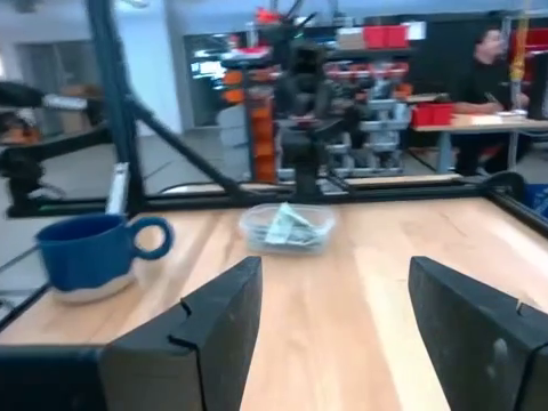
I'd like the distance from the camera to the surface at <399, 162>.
around 2.28 m
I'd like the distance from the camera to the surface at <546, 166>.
around 3.35 m
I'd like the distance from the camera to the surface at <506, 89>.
around 2.50 m
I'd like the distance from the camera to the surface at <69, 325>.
around 0.43 m
